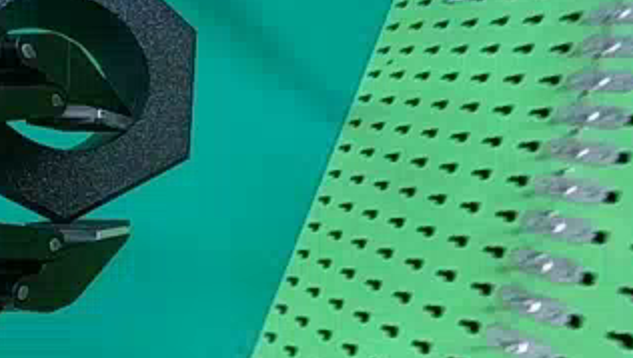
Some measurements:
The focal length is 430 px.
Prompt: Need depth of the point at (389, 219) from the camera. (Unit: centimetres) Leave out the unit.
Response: 67.0

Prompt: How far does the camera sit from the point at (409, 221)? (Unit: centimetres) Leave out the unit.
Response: 65.0

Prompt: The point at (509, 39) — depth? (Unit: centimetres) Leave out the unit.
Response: 65.4

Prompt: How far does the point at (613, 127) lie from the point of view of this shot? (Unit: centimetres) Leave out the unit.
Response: 52.9

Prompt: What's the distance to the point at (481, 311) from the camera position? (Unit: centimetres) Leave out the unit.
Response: 54.7

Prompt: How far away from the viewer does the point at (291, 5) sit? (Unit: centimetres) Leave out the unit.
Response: 67.0

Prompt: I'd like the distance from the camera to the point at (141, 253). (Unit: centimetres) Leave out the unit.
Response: 59.2

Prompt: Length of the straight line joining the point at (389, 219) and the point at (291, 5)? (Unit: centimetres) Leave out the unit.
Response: 36.7

